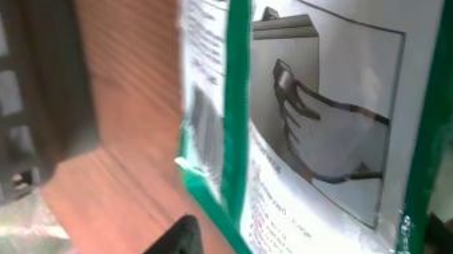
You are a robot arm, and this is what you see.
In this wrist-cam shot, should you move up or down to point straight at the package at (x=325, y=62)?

up

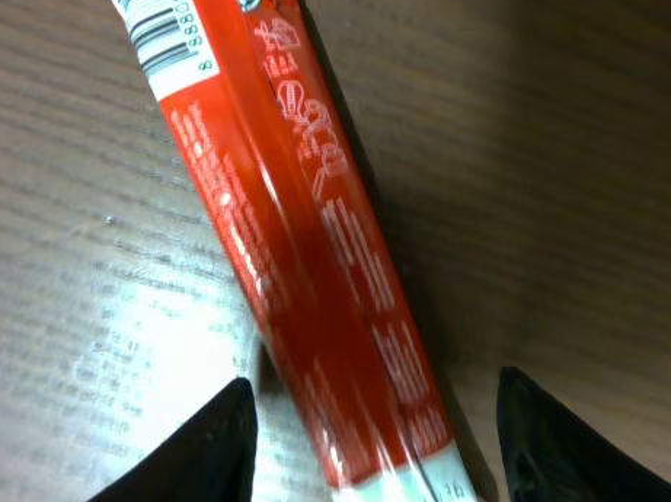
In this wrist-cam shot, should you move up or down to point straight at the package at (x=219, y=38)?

up

